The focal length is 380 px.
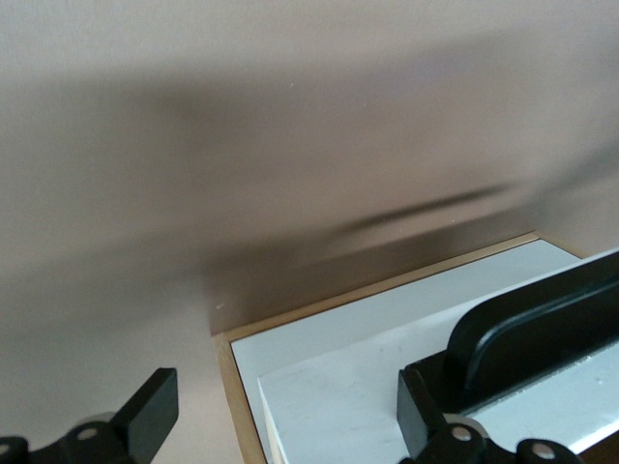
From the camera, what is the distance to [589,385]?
17.7 cm

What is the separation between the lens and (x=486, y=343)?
6.13 inches

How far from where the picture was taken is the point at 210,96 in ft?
0.70

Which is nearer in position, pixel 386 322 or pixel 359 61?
pixel 359 61

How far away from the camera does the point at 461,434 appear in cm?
10.2

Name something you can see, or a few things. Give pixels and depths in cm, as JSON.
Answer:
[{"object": "white panel", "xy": [387, 362], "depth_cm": 20.3}]

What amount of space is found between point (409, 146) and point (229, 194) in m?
0.14

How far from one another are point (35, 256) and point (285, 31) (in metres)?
0.20

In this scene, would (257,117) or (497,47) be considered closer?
(257,117)

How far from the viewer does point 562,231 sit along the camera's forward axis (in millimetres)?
423

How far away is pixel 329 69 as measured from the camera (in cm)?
23.5

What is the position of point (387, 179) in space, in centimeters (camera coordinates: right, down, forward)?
(5.8, -4.4, 29.2)

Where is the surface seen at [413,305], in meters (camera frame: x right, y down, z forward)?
(0.084, 0.058, 0.313)

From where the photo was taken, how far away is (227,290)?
28.0 cm

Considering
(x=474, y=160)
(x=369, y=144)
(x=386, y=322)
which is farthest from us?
(x=474, y=160)

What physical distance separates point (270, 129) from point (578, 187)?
35.1 cm

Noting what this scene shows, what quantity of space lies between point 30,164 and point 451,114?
0.913ft

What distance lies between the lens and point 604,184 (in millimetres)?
414
